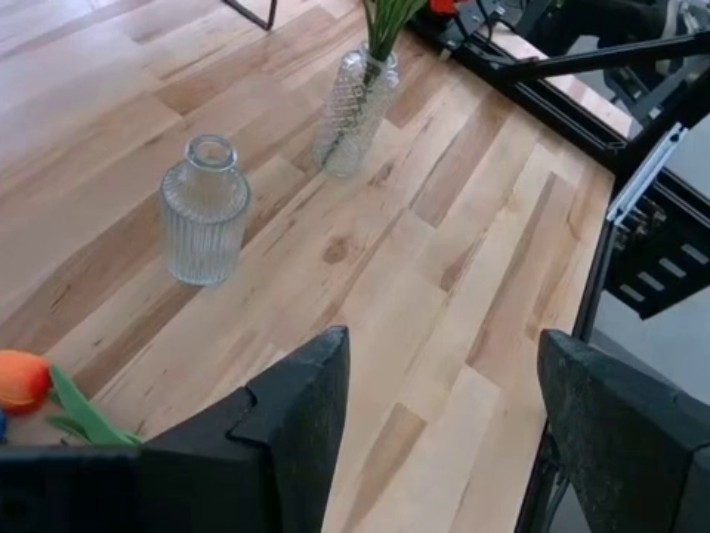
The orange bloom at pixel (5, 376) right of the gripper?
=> no
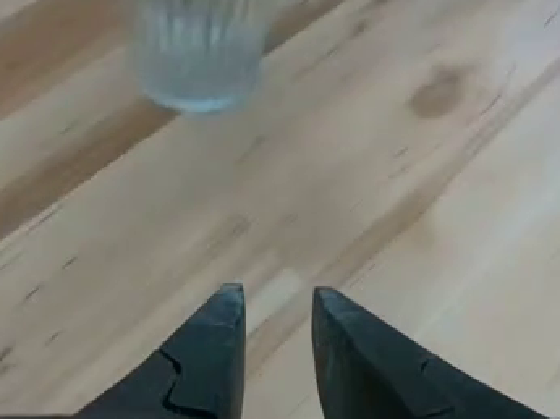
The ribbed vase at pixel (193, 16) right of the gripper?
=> no
